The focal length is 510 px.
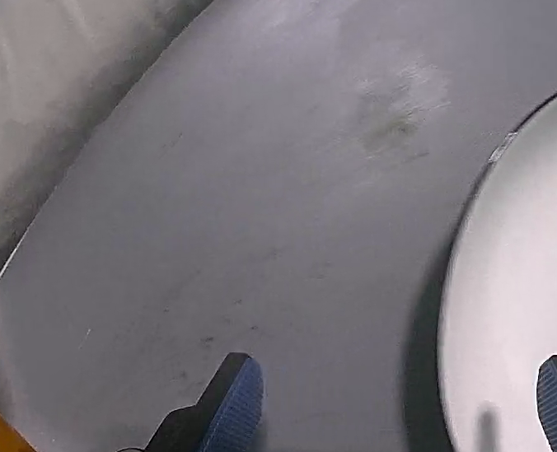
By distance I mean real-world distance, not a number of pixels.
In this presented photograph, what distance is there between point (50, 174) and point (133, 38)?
0.159 metres

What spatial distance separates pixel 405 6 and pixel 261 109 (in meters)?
0.063

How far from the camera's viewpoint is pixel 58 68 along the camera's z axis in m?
0.466

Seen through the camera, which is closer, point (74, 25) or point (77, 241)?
point (77, 241)

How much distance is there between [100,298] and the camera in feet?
0.526

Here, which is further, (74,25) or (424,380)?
(74,25)

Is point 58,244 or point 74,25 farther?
point 74,25

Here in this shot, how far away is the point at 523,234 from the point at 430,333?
0.043m

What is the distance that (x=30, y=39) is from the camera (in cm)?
46.6

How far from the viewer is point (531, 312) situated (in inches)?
5.35

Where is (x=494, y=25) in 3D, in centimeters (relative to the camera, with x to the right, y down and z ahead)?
(7.5, -7.4, 16.0)

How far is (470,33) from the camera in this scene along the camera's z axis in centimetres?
16.1

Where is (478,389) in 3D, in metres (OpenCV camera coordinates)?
(0.055, 0.047, 0.130)

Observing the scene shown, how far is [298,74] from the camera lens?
6.42 inches

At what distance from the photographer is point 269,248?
0.517 feet

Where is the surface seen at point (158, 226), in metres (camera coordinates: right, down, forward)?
(-0.039, 0.000, 0.161)

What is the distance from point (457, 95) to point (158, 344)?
128 mm

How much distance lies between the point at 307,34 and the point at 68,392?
0.478 feet

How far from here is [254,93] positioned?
16.4 centimetres

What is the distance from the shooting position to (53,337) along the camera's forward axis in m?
0.160

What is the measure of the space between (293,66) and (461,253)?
3.27 inches
